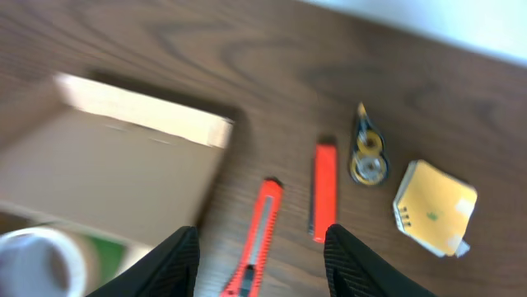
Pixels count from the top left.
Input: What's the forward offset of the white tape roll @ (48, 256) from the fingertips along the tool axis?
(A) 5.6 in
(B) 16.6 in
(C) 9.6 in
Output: A
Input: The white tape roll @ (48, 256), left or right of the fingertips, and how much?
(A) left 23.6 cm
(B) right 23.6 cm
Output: A
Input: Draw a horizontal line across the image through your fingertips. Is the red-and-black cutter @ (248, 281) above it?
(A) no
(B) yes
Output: A
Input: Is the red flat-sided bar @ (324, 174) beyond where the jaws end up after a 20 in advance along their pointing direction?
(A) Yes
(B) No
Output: B
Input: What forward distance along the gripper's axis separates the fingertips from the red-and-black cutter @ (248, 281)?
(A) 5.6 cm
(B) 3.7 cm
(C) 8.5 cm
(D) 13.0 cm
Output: D
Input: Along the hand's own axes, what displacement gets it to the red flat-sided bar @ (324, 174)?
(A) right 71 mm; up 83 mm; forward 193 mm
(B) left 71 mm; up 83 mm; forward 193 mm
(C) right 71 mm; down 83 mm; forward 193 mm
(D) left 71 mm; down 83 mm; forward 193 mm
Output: C
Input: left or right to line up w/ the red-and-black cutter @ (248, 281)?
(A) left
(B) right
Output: A
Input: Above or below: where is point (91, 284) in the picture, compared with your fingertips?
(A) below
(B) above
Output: A
